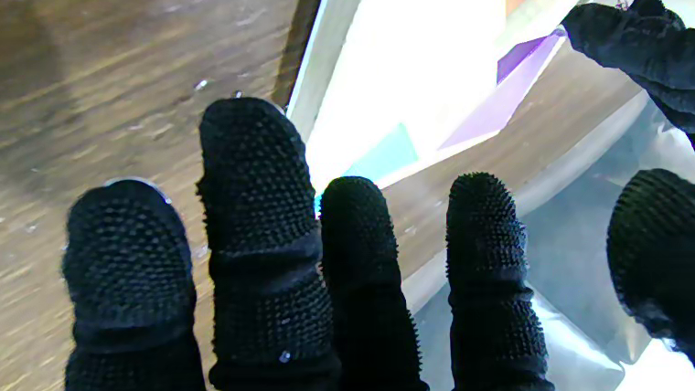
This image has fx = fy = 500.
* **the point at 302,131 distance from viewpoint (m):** 0.15
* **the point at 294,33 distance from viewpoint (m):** 0.13
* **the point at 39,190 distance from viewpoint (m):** 0.11
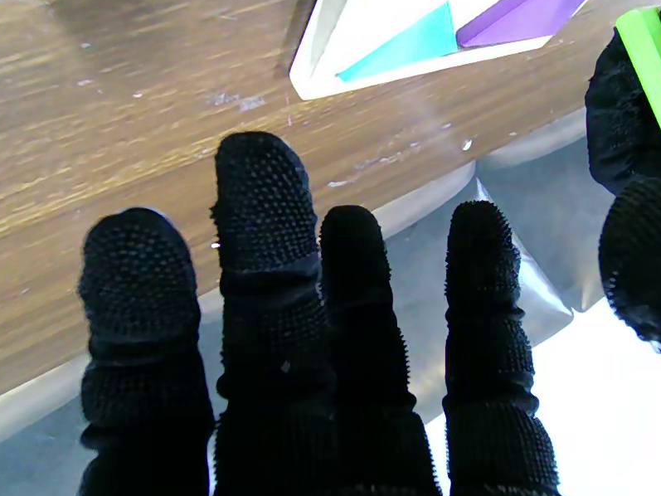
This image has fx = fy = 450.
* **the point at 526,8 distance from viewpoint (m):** 0.20
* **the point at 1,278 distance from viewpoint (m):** 0.20
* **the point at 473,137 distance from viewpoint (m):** 0.40
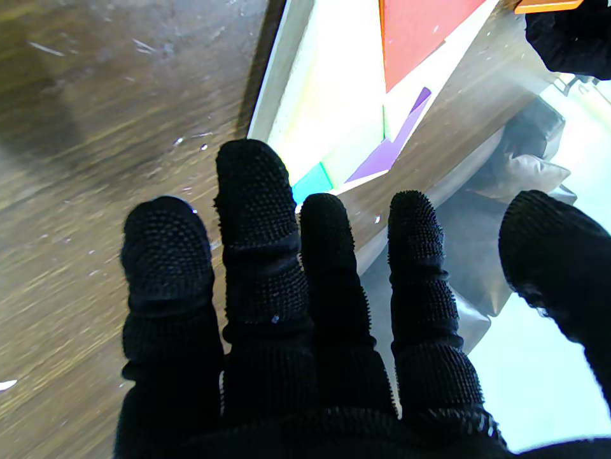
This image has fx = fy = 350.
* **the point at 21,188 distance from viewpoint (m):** 0.10
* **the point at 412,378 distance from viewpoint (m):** 0.10
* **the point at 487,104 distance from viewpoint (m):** 0.46
